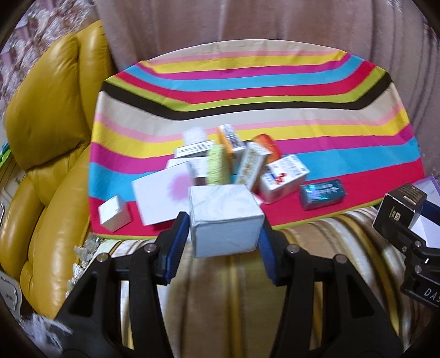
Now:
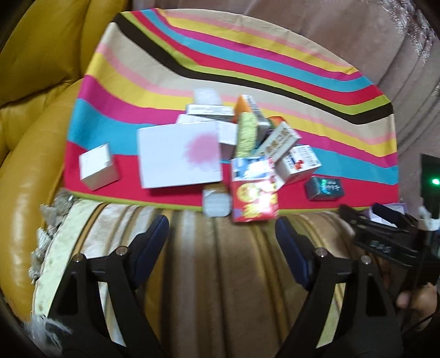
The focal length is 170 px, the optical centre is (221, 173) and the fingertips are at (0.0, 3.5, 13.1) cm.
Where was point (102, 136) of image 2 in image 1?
[115, 188]
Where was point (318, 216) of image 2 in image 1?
[310, 227]
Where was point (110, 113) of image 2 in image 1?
[119, 169]
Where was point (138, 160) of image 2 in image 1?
[137, 205]
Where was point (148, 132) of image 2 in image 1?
[140, 182]
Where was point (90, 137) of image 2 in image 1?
[107, 190]
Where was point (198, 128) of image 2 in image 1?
[174, 171]
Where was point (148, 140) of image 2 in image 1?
[141, 188]
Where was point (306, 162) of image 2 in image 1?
[289, 173]
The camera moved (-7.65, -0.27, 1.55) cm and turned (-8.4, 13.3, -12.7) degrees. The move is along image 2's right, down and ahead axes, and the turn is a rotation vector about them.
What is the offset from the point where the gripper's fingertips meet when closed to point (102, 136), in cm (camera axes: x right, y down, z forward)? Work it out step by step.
In image 1: (115, 188)
Lens distortion: significant, but it mostly cancels in the depth
Without the rotation = (115, 188) rotated by (8.4, -13.3, 12.7) degrees = (51, 130)
Disparity in x = 51 - 102 = -51 px
Pixels from centre = 51 - 221 = -170 px
Depth = (focal length * move right - pixels from centre * move ahead) / disparity = (170 * (-7.65) - (-170) * 1.55) / (-51) = (-1300.5 - (-263.5)) / (-51) = -1037 / (-51) = 20.3 cm
Right of the camera: about -17.8 cm
Down from the camera: about -5.5 cm
From the fingertips = (right, down, depth) - fingertips = (-17.8, -5.5, 20.3) - (0.0, 3.5, 13.1) = (-17.8, -9.0, 7.2) cm
Would the fingertips close on that exact spot? no
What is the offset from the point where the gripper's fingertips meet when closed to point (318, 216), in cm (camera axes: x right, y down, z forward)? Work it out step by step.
In image 1: (310, 227)
Lens distortion: too large to triangulate
Depth: about 18.9 cm
Right of the camera: about 12.5 cm
Down from the camera: about 5.6 cm
From the fingertips = (right, down, depth) - fingertips = (12.5, 5.6, 18.9) - (0.0, 3.5, 13.1) = (12.5, 2.1, 5.8) cm
Would the fingertips close on that exact spot? no
